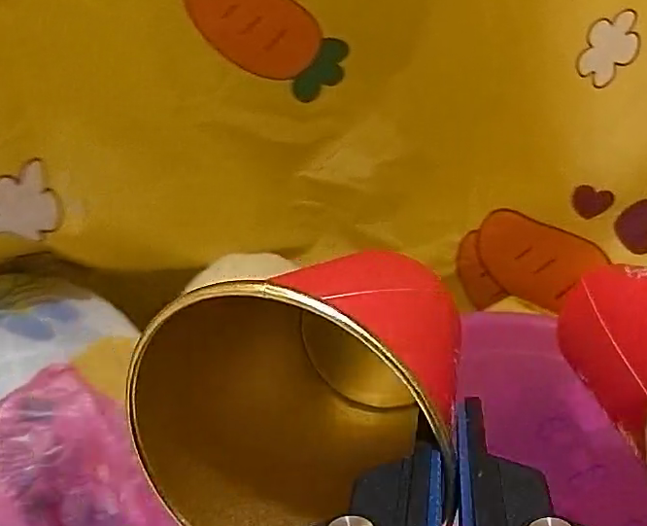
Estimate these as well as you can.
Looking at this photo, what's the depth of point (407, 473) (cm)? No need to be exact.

approx. 10 cm

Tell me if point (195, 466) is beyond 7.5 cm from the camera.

yes

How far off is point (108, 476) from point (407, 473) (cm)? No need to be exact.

approx. 19 cm

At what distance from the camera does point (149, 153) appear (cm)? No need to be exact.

approx. 47 cm

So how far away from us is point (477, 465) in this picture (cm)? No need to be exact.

approx. 9 cm

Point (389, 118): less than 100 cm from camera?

yes

